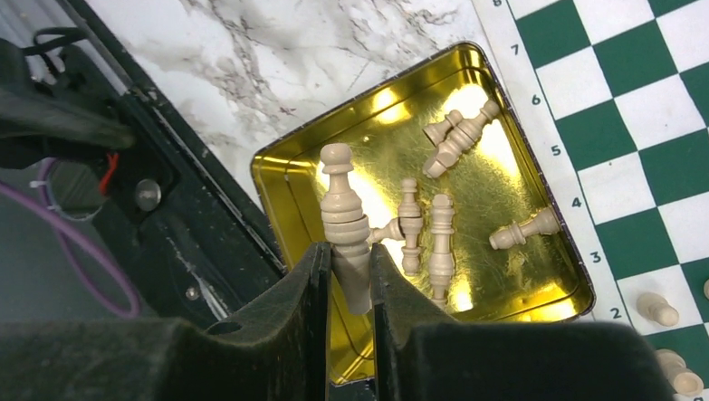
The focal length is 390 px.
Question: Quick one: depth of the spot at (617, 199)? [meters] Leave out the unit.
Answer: 0.243

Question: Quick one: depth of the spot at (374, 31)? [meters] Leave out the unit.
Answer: 0.300

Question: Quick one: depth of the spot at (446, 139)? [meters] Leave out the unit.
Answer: 0.265

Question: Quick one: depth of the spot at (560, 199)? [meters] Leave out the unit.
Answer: 0.253

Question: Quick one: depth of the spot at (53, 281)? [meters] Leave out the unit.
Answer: 0.416

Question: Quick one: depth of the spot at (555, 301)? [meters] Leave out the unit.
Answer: 0.252

